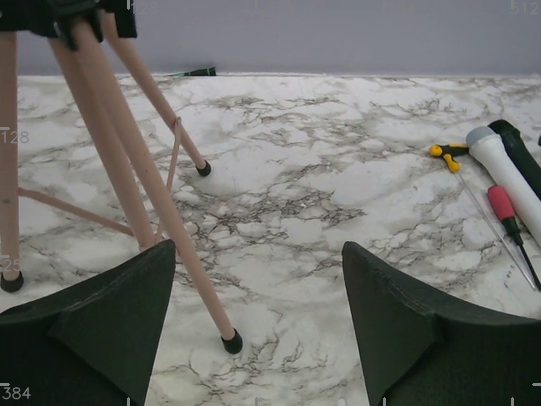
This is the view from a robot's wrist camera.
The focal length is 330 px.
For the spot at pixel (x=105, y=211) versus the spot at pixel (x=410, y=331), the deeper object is the spot at pixel (x=105, y=211).
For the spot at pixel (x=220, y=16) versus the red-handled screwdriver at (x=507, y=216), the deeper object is the spot at pixel (x=220, y=16).
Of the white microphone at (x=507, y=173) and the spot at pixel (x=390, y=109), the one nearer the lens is the white microphone at (x=507, y=173).
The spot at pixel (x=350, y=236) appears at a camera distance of 0.448 meters.
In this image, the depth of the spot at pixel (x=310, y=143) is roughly 0.543 meters.
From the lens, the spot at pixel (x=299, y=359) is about 0.351 meters away.
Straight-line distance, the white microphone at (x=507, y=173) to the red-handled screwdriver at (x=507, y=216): 0.073 meters.
